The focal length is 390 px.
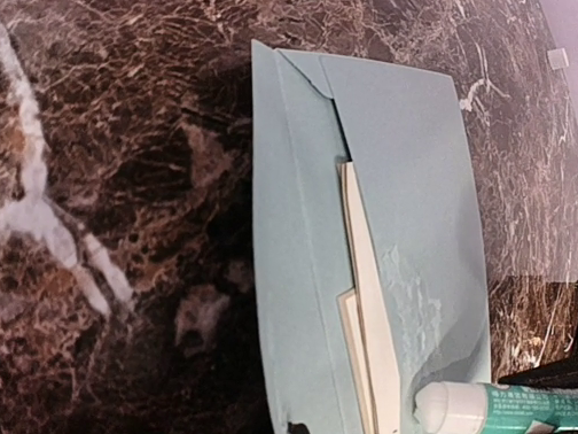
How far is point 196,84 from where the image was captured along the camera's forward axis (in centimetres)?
8.7

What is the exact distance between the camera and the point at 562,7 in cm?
43.2

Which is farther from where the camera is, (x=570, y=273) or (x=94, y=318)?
(x=570, y=273)

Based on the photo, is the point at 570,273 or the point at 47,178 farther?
the point at 570,273

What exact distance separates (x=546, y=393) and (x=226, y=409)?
12.5 centimetres

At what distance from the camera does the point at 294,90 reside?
0.349 ft

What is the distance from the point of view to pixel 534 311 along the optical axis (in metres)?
0.25

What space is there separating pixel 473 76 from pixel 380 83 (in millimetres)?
98

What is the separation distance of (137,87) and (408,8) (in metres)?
0.13

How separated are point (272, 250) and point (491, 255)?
144mm

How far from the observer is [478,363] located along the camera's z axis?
17.0 centimetres

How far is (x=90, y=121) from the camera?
71 millimetres

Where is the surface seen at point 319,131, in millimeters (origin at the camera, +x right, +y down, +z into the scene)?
(9, -25, 111)

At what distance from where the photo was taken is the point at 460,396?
12.4cm

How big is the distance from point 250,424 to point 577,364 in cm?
12.5

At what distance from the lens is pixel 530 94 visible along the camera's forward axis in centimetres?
28.0

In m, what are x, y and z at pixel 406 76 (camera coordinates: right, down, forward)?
(0.047, -0.056, 0.145)

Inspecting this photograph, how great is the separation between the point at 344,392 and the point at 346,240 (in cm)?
4.6

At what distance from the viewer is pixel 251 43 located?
0.10 m

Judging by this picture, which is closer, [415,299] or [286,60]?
[286,60]

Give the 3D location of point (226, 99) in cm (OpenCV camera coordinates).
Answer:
(-1.5, -2.9, 9.2)

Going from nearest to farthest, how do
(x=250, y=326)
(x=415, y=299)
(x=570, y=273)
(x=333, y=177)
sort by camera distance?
1. (x=250, y=326)
2. (x=333, y=177)
3. (x=415, y=299)
4. (x=570, y=273)

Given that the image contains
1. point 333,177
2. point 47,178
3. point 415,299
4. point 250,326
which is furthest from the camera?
point 415,299
